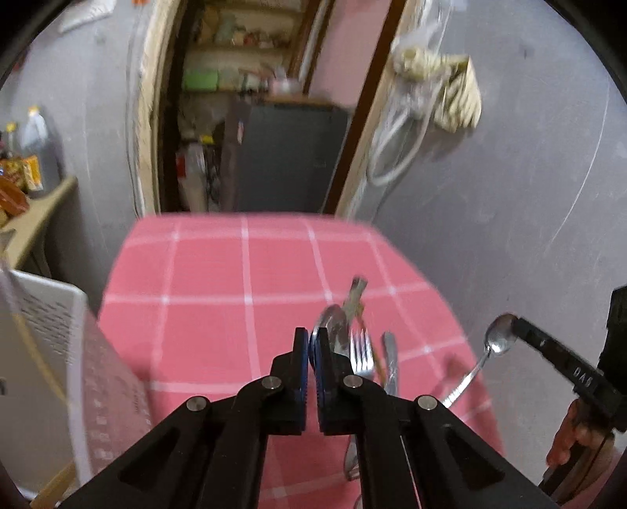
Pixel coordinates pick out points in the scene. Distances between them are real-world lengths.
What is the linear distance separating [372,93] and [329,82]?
726mm

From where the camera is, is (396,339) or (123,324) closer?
(123,324)

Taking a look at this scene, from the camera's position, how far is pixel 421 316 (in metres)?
0.317

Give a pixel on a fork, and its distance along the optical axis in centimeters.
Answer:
(363, 352), 25.5 centimeters

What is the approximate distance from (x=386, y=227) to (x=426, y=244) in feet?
0.668

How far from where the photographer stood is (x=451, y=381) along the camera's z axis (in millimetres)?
244

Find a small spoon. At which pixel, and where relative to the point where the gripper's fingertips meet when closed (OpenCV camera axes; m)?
(499,340), offset (0.173, 0.027, 0.033)

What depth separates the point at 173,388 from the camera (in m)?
0.185

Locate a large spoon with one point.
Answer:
[334,328]

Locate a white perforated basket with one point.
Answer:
(47, 333)

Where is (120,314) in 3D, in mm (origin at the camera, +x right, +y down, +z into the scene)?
(-220, 49, 215)

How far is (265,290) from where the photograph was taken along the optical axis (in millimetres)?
295

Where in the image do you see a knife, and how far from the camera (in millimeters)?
(390, 364), 251 millimeters

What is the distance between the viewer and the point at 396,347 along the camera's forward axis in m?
0.269

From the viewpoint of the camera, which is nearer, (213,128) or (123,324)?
(123,324)

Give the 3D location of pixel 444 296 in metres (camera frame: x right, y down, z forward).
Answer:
(0.434, 0.078, 0.686)

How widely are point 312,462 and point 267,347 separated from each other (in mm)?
128

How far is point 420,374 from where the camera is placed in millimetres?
246

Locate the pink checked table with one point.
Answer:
(220,274)

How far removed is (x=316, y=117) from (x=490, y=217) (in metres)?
0.840

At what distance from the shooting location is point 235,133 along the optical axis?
0.999 m

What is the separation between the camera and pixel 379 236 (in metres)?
0.434
